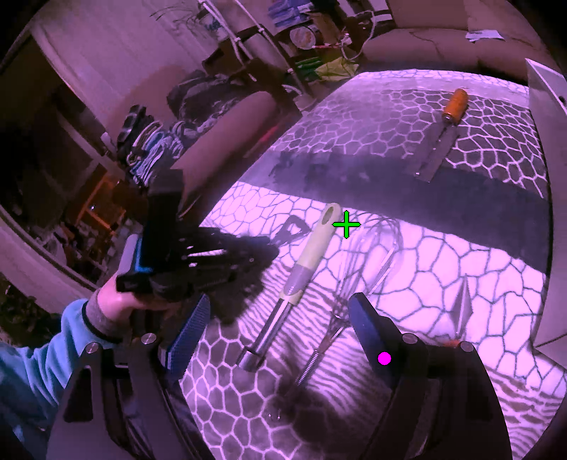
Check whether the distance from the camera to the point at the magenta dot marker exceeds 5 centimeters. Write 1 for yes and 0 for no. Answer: 1
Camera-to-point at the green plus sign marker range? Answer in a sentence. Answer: The point at the green plus sign marker sits about 23.4 centimeters away.
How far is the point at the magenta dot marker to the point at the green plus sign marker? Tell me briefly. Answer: 18.0 centimeters
